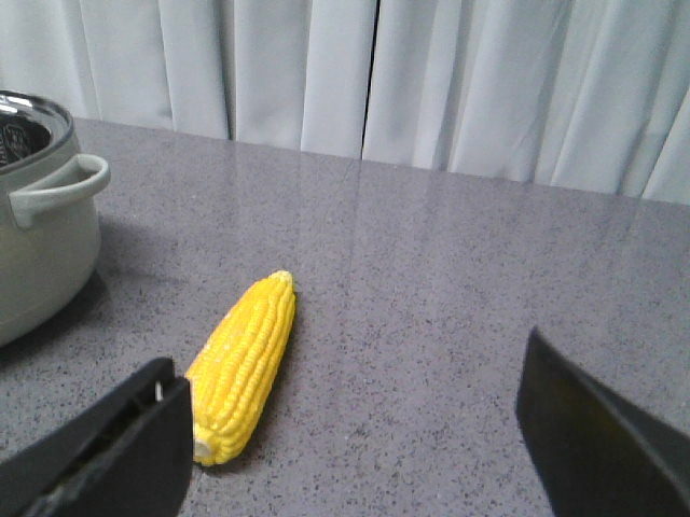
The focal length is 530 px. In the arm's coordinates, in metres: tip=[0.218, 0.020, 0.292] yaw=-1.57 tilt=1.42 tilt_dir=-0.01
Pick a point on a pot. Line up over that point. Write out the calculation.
Pot: at (51, 182)
Where the gripper would land: below the image
Gap right in the image ≈ -0.189 m
Gap up in the image ≈ 0.233 m
Image right, in the arm's axes = (cos(yaw), sin(yaw)) = (cos(-1.57), sin(-1.57)) = (0.001, -1.000)
Image up, in the arm's axes = (-sin(yaw), cos(yaw)) = (1.000, 0.001)
Move = gap right × image right + gap up × image up = -0.189 × (0.001, -1.000) + 0.233 × (1.000, 0.001) = (0.233, 0.189) m
Target = tip + move = (0.218, 0.020) + (0.233, 0.189) = (0.451, 0.209) m
Distance to move = √(0.233² + 0.189²) = 0.300 m
Lined up already (within 0.02 m)? 0.300 ≥ 0.02, so no
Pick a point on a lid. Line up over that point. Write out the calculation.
Lid: at (37, 124)
Where the gripper would land: below the image
Gap right in the image ≈ -0.245 m
Gap up in the image ≈ 0.330 m
Image right, in the arm's axes = (cos(yaw), sin(yaw)) = (cos(-1.57), sin(-1.57)) = (0.001, -1.000)
Image up, in the arm's axes = (-sin(yaw), cos(yaw)) = (1.000, 0.001)
Move = gap right × image right + gap up × image up = -0.245 × (0.001, -1.000) + 0.330 × (1.000, 0.001) = (0.330, 0.245) m
Target = tip + move = (0.218, 0.020) + (0.330, 0.245) = (0.548, 0.265) m
Distance to move = √(0.330² + 0.245²) = 0.411 m
Lined up already (within 0.02 m)? 0.411 ≥ 0.02, so no
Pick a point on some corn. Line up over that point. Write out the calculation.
Corn: at (231, 376)
Where the gripper would land: below the image
Gap right in the image ≈ -0.063 m
Gap up in the image ≈ 0.149 m
Image right, in the arm's axes = (cos(yaw), sin(yaw)) = (cos(-1.57), sin(-1.57)) = (0.001, -1.000)
Image up, in the arm's axes = (-sin(yaw), cos(yaw)) = (1.000, 0.001)
Move = gap right × image right + gap up × image up = -0.063 × (0.001, -1.000) + 0.149 × (1.000, 0.001) = (0.149, 0.063) m
Target = tip + move = (0.218, 0.020) + (0.149, 0.063) = (0.367, 0.083) m
Distance to move = √(0.149² + 0.063²) = 0.162 m
Lined up already (within 0.02 m)? 0.162 ≥ 0.02, so no
